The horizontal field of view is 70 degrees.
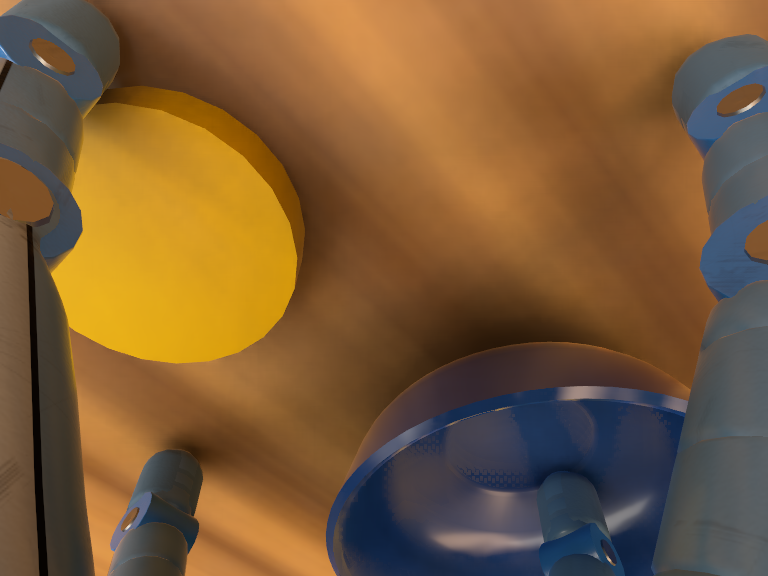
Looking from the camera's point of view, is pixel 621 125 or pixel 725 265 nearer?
pixel 725 265

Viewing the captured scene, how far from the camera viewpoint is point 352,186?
128mm

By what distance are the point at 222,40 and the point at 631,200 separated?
9.7 cm

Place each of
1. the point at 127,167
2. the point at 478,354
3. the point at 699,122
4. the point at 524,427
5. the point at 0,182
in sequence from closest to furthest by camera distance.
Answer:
the point at 0,182 → the point at 699,122 → the point at 127,167 → the point at 478,354 → the point at 524,427

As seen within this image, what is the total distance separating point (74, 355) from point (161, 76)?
88 mm

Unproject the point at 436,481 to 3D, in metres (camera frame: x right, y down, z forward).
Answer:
(0.016, 0.060, 0.171)

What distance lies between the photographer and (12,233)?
58 millimetres

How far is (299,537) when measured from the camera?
0.675 feet

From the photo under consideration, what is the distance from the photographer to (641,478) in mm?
164

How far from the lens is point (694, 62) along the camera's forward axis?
0.099m

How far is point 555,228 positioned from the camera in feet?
0.437

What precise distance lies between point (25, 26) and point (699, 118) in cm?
10.6

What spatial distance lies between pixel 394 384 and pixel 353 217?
0.182ft

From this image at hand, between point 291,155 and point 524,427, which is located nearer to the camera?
point 291,155

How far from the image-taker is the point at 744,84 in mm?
86

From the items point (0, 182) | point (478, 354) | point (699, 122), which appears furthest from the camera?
point (478, 354)

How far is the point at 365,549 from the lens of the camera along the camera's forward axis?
15.4 cm

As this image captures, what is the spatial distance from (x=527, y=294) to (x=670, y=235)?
37 millimetres

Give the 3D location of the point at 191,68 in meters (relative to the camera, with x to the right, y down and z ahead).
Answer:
(-0.040, -0.045, 0.114)

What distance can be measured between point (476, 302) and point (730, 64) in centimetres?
7.6

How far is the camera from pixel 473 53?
0.365 feet

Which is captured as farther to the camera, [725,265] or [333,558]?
[333,558]

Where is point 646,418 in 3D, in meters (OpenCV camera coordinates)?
(0.072, 0.036, 0.151)
